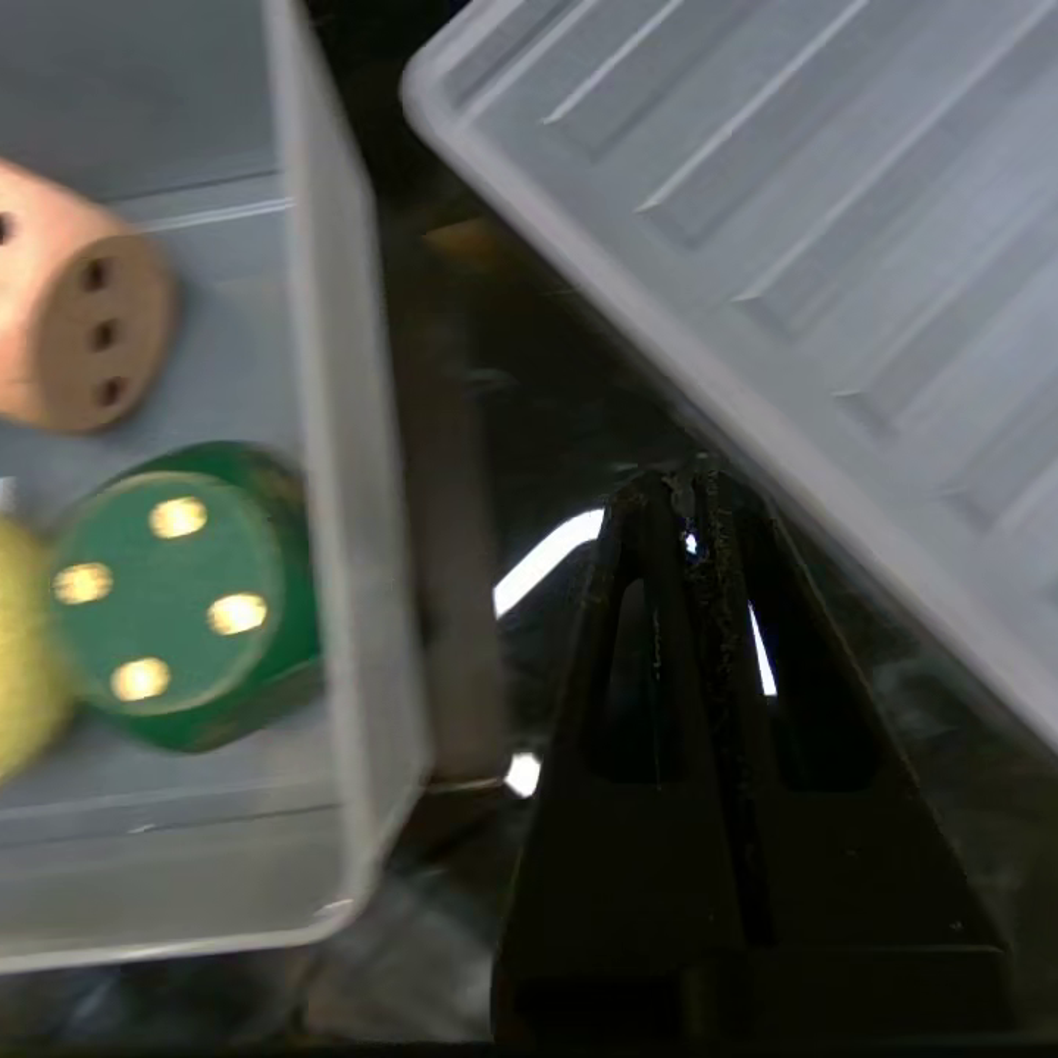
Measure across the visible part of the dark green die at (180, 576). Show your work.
Real size ≈ 5.6 cm
Edge pixels: (162, 456), (207, 748)
Apparent size = sqrt((207 - 162)^2 + (748 - 456)^2) = 295 px
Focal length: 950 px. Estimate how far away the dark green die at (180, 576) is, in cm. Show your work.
Distance = focal length * real size / apparent size = 950 * 5.6 / 295 = 18.0 cm
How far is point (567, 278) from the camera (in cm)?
23.1
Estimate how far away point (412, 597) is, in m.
0.223
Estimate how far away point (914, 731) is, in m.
0.213
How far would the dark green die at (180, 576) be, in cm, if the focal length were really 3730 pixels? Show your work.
Distance = focal length * real size / apparent size = 3730 * 5.6 / 295 = 70.8 cm
